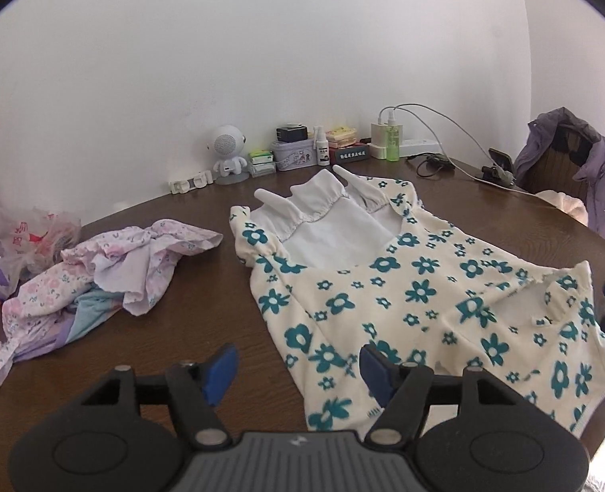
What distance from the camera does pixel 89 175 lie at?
22.26 inches

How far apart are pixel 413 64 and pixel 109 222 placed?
90.8 cm

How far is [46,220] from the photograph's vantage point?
50.1 centimetres

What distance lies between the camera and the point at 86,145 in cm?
53.1

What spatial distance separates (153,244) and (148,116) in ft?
1.342

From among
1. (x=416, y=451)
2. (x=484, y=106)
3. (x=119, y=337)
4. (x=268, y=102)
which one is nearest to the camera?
(x=416, y=451)

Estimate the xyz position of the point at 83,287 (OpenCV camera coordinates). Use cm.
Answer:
(-26.5, 4.3, 28.5)

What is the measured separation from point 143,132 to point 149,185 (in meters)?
0.134

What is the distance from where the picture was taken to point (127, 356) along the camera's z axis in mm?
242

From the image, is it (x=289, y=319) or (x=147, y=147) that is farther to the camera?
(x=147, y=147)

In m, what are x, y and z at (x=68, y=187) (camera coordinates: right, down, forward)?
(-0.568, -0.163, 0.549)

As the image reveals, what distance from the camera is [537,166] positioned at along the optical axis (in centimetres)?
73.5

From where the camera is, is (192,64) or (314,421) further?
(192,64)

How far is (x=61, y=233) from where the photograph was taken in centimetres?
46.4

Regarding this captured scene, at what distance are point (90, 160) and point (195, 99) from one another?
0.949ft

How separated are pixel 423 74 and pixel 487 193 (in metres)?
0.482

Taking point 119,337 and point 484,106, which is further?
point 484,106

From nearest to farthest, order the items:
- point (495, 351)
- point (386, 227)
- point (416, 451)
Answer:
point (416, 451) < point (495, 351) < point (386, 227)

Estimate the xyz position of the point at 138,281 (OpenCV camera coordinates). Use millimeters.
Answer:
(-181, 36, 292)

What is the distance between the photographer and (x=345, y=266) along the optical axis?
12.52 inches

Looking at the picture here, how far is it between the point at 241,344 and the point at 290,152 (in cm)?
51.0

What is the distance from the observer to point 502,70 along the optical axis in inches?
31.61

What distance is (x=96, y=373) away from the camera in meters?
0.222
